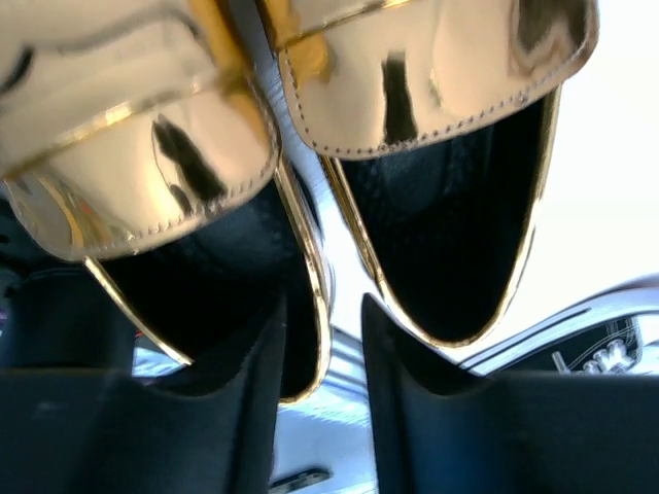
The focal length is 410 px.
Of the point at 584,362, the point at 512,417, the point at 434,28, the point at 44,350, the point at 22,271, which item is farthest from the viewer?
the point at 584,362

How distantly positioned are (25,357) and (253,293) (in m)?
0.107

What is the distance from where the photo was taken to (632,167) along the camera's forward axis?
0.878ft

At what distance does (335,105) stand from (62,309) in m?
0.180

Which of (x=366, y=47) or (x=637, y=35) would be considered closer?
(x=366, y=47)

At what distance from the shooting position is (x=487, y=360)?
0.082 m

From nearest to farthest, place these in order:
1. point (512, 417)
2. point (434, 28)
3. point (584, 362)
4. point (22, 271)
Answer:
point (512, 417), point (434, 28), point (22, 271), point (584, 362)

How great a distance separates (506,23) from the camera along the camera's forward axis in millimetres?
82

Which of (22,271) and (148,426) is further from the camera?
(22,271)

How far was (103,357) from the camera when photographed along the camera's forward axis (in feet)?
0.628

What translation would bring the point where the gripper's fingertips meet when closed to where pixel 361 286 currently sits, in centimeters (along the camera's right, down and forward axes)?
(2.8, 1.1, 16.2)

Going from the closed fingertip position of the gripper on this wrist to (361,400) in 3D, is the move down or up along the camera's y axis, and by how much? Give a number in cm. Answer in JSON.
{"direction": "down", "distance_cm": 17.1}

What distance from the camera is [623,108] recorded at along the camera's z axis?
224 millimetres

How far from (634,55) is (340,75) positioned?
0.639 ft

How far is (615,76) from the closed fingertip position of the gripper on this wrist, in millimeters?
193

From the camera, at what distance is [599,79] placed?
0.206m

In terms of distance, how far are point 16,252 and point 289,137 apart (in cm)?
15.5

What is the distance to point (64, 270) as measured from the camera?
20.9 cm

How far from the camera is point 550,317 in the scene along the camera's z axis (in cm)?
43.7

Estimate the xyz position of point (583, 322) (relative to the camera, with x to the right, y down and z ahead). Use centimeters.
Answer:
(26.5, 7.7, 42.0)

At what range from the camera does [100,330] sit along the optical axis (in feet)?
0.644

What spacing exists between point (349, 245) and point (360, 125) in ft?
0.597

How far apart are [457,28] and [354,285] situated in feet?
0.781

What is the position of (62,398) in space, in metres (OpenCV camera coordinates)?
(-0.029, 0.016, 0.043)

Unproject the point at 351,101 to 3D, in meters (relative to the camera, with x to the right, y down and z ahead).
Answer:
(0.005, -0.032, 0.087)

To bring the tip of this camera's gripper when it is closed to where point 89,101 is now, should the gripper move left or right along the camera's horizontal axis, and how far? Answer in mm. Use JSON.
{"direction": "left", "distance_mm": 50}

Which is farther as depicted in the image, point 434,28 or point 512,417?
point 434,28
